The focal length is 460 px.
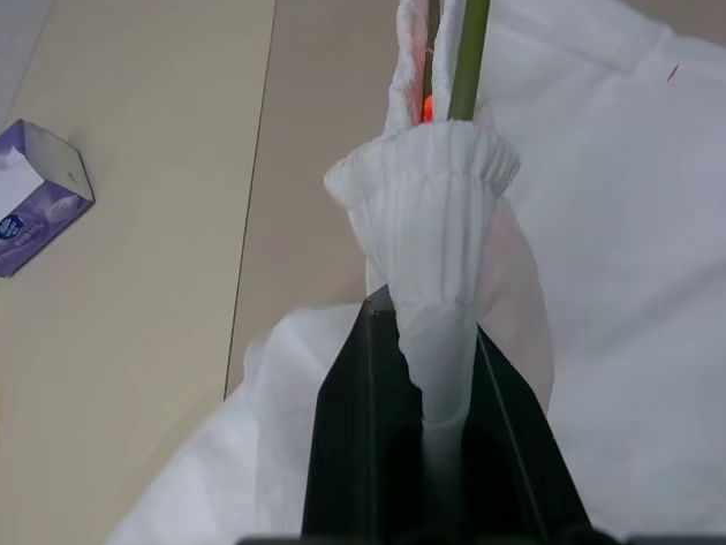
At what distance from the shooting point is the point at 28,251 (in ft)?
1.344

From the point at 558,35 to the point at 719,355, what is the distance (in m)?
0.219

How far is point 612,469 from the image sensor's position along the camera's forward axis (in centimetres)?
20.7

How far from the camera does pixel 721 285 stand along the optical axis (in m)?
0.217

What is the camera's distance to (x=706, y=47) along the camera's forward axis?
0.245m

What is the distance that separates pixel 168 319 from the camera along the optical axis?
32.9cm

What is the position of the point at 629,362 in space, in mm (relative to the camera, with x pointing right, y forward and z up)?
(130, 219, -44)

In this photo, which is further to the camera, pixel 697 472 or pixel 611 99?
pixel 611 99

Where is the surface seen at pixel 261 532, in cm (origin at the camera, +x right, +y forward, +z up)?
(-4.8, 20.9, -12.2)

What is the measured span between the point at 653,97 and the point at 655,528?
22.7cm

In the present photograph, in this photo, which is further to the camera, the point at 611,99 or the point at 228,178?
the point at 228,178

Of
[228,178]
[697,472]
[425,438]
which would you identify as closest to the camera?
[425,438]

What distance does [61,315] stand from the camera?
1.268 ft

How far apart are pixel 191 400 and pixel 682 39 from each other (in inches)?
14.50

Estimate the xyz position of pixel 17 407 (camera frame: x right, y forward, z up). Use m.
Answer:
(-0.288, 0.372, -0.113)

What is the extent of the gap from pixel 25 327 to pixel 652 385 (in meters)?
0.478

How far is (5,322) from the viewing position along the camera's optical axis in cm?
41.5

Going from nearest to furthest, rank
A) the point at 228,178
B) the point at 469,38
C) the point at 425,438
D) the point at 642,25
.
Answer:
1. the point at 425,438
2. the point at 469,38
3. the point at 642,25
4. the point at 228,178

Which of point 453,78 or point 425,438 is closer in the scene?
point 425,438

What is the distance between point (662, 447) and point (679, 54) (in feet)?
0.708

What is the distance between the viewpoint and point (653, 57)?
263 mm

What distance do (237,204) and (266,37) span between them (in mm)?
186

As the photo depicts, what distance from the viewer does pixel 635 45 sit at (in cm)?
27.0
